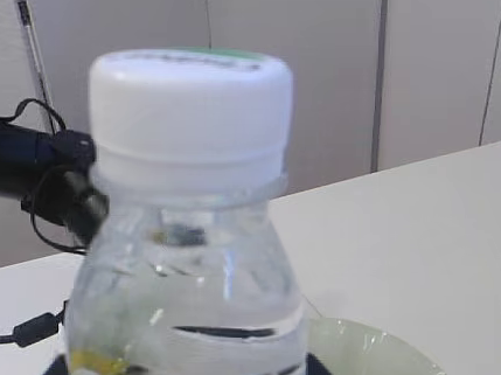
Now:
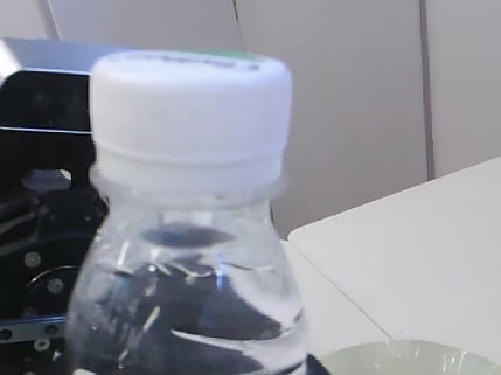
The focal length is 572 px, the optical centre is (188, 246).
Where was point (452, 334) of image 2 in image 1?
[376, 317]
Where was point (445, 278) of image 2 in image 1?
[375, 266]
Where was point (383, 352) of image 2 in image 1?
[312, 328]
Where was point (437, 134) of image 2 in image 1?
[384, 130]
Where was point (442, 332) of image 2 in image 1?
[367, 314]
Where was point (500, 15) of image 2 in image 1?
[453, 21]
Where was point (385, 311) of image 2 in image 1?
[318, 292]
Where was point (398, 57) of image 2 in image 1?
[355, 51]
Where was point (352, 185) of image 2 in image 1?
[300, 171]
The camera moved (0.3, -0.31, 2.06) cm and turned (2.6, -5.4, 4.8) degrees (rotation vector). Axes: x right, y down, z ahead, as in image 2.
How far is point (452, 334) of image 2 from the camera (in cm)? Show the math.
Same point in image 1: (376, 317)
Lens distortion: small
Without the rotation = (376, 317) rotated by (-2.6, 5.4, -4.8) degrees = (446, 328)
Parallax in x = 446 - 452 = -6 px, too small to triangulate
Depth by eye ≈ 61.8 cm
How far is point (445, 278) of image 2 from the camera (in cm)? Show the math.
Same point in image 1: (375, 266)
Lens distortion: small
Without the rotation = (375, 266) rotated by (-2.6, 5.4, -4.8) degrees = (439, 275)
Parallax in x = 439 - 445 = -6 px, too small to triangulate
Depth by eye ≈ 70.6 cm
